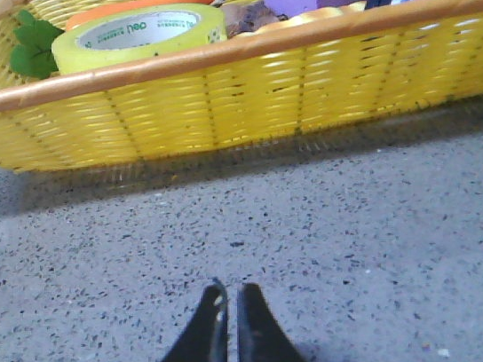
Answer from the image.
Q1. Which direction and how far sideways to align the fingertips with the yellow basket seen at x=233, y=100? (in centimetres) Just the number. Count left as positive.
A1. -0.4

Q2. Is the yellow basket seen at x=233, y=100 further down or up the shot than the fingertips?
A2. up

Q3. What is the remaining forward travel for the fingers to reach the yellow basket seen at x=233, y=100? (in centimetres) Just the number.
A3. 11.3

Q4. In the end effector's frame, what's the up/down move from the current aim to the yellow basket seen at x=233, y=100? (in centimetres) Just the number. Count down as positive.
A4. -4.1

